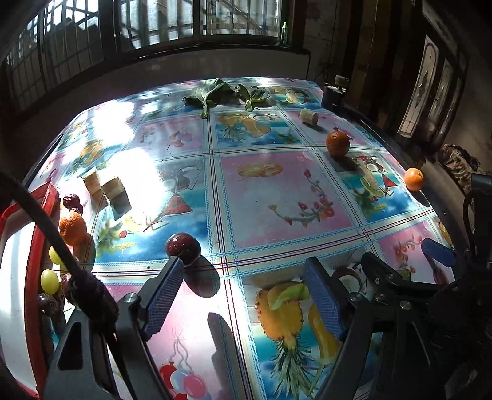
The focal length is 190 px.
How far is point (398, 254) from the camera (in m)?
0.15
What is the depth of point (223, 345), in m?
0.11
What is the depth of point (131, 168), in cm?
22.5
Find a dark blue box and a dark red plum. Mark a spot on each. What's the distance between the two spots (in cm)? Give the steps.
Dark blue box: at (332, 95), depth ~ 35.2 cm
Dark red plum: at (183, 248), depth ~ 13.5 cm
Gap in the image plane ~ 38.7 cm
Depth gap = 35.2 - 13.5 = 21.7 cm
Total distance = sqrt(gap in the image plane**2 + depth gap**2) = sqrt(38.7**2 + 21.7**2) = 44.4 cm
